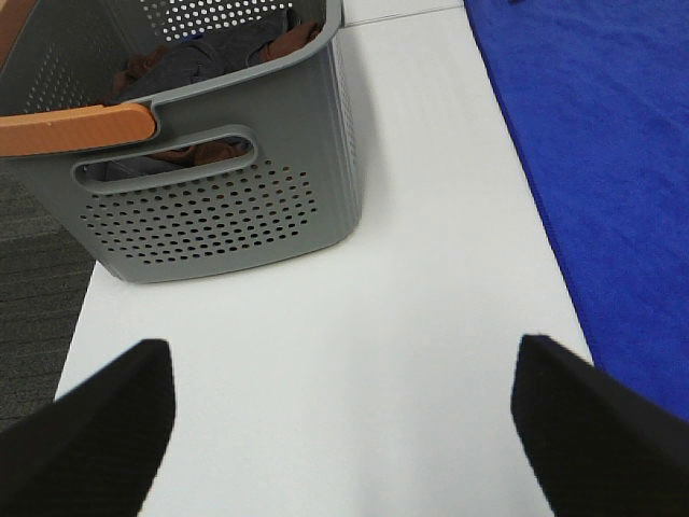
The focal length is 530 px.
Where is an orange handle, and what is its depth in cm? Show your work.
Location: (92, 126)
Edge pixels: (74, 109), (79, 148)
Span in the image = sqrt((79 - 74)^2 + (148 - 109)^2) = 39 px
Physical span: about 2.3 cm
Distance = focal length * physical span / span in the image = 530 * 2.3 / 39 = 31.3 cm
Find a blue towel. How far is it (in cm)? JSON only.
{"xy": [589, 74], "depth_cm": 55.5}
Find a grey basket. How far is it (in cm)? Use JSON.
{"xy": [281, 201], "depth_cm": 40.1}
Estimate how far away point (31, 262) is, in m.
1.543
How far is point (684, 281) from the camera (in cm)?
39.3
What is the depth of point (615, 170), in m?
0.470
